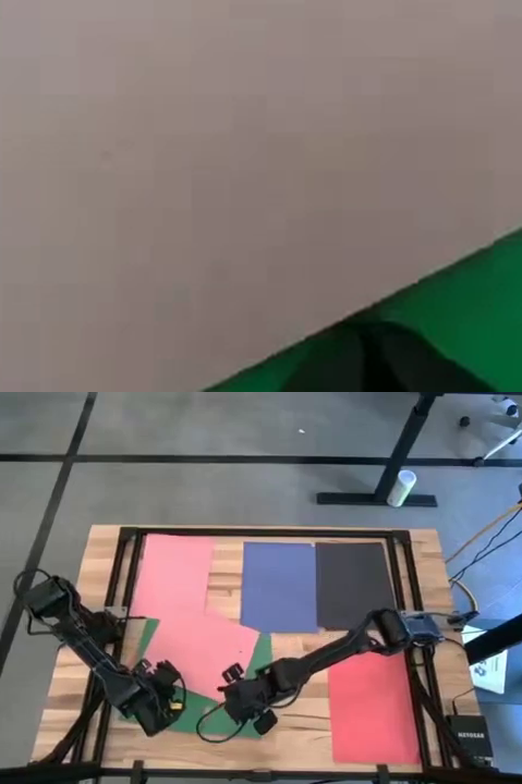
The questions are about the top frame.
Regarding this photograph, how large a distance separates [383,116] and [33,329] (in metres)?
0.058

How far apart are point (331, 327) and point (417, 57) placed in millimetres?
40

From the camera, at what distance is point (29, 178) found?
0.356ft

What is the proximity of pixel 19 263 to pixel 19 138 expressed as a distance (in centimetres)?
1.8

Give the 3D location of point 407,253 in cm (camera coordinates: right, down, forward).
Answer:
(2.1, 0.8, 10.7)

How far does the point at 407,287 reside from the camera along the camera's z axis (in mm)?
108

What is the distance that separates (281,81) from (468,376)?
48 millimetres

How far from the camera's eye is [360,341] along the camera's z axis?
0.095 meters

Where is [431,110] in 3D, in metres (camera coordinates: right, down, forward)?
(0.024, -0.012, 0.107)

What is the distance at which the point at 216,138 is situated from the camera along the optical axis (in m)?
0.108

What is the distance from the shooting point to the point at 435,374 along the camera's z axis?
0.271ft

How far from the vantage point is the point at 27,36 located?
109mm

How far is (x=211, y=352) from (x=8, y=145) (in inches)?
1.62

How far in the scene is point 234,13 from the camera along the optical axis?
0.354 feet

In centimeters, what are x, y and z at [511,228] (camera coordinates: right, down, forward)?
(3.5, 0.5, 10.7)

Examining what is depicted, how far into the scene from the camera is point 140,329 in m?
0.108

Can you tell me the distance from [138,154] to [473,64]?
49mm

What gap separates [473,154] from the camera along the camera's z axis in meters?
0.107
